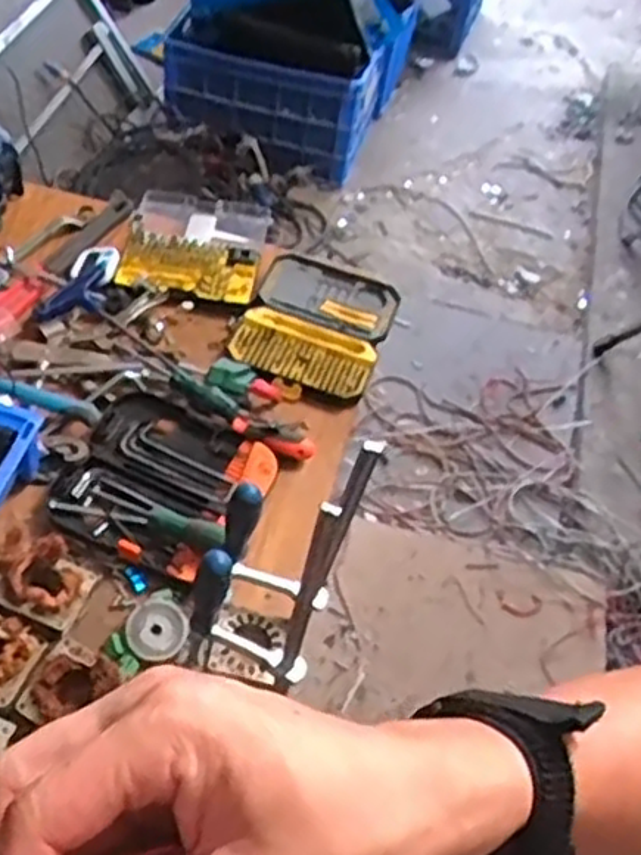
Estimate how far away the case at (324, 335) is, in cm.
119.2
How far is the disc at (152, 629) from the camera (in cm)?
89.6
